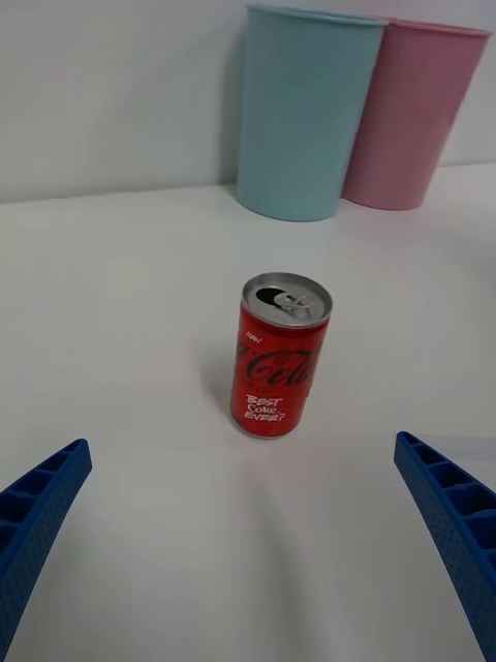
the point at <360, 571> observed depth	0.205 m.
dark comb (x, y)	Not in this picture.
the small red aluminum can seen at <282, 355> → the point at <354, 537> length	0.107 m.
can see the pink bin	Yes.
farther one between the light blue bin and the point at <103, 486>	The light blue bin.
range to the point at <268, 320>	0.217 m.
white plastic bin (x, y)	White plastic bin not visible.
